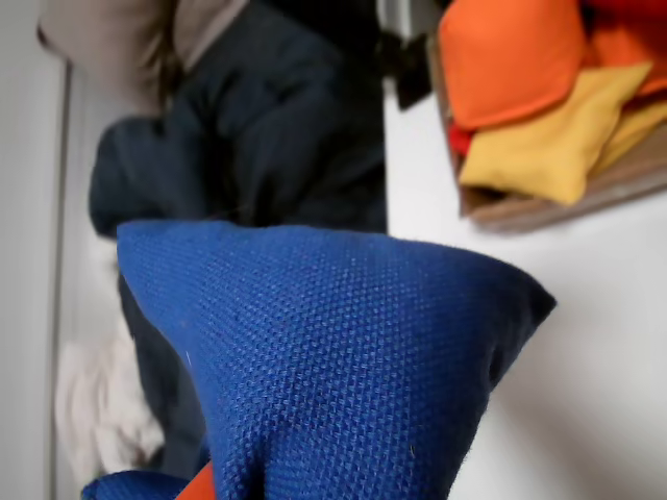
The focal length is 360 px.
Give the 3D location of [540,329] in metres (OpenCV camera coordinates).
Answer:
(0.175, 0.063, 0.305)

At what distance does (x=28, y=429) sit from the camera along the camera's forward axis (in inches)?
39.06

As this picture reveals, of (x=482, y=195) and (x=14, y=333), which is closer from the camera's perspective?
(x=482, y=195)

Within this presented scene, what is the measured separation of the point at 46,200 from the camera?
0.917m

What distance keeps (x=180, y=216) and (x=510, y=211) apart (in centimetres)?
45.6

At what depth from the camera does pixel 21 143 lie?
877 mm

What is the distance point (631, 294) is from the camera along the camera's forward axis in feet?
0.855

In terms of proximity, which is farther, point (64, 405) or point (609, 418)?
point (64, 405)

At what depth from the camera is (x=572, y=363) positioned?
28.6 centimetres

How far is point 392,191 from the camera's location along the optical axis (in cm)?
42.0

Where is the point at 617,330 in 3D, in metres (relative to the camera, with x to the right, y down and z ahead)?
(0.210, 0.056, 0.266)

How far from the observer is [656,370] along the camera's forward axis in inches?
9.76

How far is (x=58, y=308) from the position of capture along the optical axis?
0.942 m

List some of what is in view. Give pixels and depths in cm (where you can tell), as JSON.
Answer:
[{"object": "box", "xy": [619, 195], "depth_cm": 26.0}, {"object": "bag", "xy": [334, 354]}]

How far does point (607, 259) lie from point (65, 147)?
1.103 metres

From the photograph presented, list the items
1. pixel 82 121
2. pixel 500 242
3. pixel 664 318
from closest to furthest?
pixel 664 318 → pixel 500 242 → pixel 82 121

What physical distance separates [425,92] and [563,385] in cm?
30.9

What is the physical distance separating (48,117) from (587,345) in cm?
116.1
